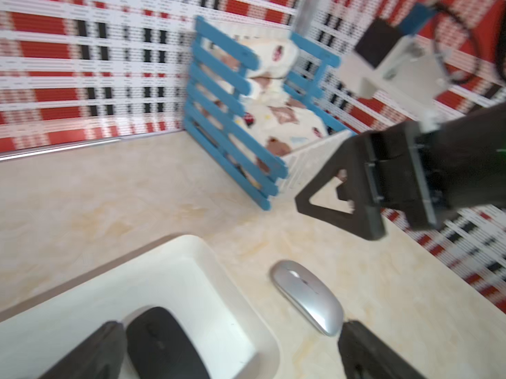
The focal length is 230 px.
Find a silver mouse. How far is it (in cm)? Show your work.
Pixel: (300, 285)
Endpoints: (297, 307), (323, 283)
Size in pixels = √((323 - 297)² + (307 - 283)²) = 35 px
True size ≈ 5.3 cm
Distance = focal length × true size / size in pixels = 230 × 5.3 / 35 = 34.8 cm
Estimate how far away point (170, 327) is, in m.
0.252
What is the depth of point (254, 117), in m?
0.484
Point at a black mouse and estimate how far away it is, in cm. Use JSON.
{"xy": [165, 357], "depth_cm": 23.1}
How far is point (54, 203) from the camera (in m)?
0.347
